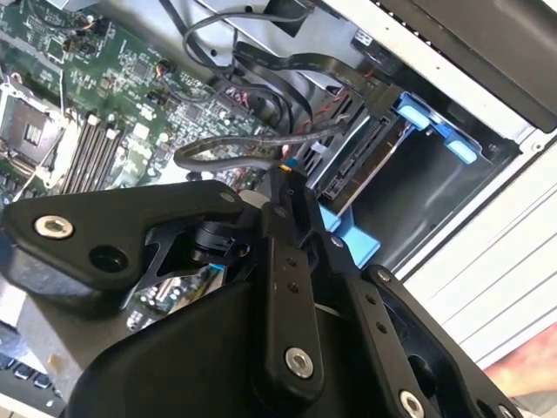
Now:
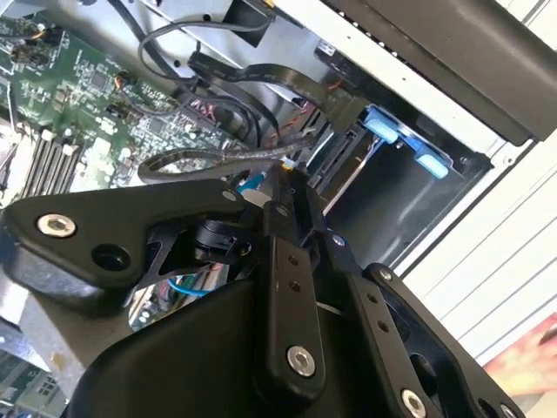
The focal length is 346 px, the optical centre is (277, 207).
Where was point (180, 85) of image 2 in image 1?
[217, 73]
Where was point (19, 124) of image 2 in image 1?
[67, 110]
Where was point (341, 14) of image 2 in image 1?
[377, 4]
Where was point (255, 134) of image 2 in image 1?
[287, 121]
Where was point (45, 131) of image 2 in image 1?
[91, 116]
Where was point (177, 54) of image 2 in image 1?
[215, 43]
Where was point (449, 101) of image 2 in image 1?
[481, 89]
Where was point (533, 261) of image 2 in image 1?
out of view
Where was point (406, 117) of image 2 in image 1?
[438, 104]
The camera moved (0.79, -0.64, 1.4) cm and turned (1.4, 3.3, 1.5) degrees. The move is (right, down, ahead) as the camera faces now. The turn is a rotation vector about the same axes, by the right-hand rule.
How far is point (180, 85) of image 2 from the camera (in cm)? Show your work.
Match in image 1: (217, 73)
Lens distortion: small
With the camera's turn undone = (217, 73) rotated by (-1.4, -3.3, -1.5) degrees = (193, 83)
Disparity in x = 193 - 180 = 13 px
Pixels from centre = 193 - 277 = -84 px
Depth = (focal length · move right - pixels from centre · move ahead) / disparity = (346 · 0.79 - (-84) · 1.4) / 13 = (273.34 - (-117.6)) / 13 = 390.94 / 13 = 30.1 cm
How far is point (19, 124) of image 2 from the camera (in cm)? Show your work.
Match in image 1: (67, 110)
Lens distortion: small
With the camera's turn undone = (67, 110) rotated by (-1.4, -3.3, -1.5) degrees = (38, 122)
Disparity in x = 38 - 19 = 19 px
Pixels from centre = 38 - 277 = -239 px
Depth = (focal length · move right - pixels from centre · move ahead) / disparity = (346 · 0.79 - (-239) · 1.4) / 19 = (273.34 - (-334.6)) / 19 = 607.94 / 19 = 32.0 cm
